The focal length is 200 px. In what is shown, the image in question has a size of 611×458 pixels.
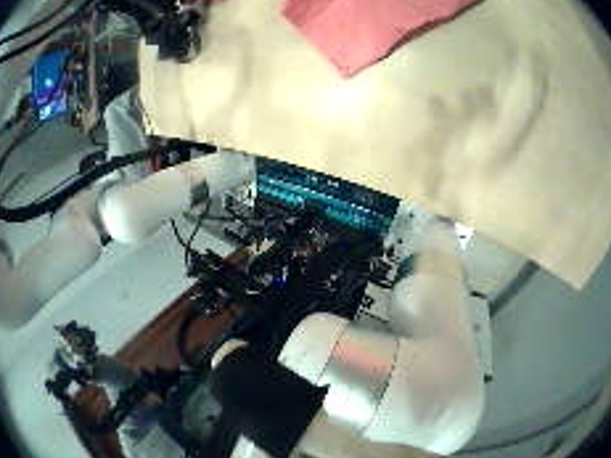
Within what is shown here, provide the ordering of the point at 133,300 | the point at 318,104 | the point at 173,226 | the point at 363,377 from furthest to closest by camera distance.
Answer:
the point at 133,300
the point at 173,226
the point at 318,104
the point at 363,377

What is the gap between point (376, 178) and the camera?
28.9 centimetres

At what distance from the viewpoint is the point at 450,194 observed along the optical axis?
24.2cm

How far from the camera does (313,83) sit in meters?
0.256

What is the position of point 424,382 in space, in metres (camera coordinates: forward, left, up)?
(0.096, -0.078, -0.099)

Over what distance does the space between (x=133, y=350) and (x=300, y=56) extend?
1766mm

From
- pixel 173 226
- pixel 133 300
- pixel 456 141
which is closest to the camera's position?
pixel 456 141

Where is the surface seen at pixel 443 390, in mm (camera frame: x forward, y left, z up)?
(87, -89, -103)

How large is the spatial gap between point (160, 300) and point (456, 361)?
1845 mm

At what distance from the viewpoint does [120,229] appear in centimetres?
23.9

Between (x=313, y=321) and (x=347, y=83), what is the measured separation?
294mm

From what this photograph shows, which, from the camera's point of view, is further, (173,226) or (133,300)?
(133,300)

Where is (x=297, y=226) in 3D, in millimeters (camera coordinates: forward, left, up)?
(386, 15, 5)

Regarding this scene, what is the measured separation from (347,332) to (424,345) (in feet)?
0.200

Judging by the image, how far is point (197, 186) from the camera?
0.355 m

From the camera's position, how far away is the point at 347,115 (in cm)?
26.0

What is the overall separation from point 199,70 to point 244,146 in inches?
8.45

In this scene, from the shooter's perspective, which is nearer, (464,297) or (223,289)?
(464,297)

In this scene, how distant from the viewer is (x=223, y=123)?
37.4 cm

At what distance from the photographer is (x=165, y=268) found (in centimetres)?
159.4

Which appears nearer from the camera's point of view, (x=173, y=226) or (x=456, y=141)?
(x=456, y=141)

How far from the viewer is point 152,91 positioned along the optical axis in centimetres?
43.0

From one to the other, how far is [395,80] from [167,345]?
172.3cm
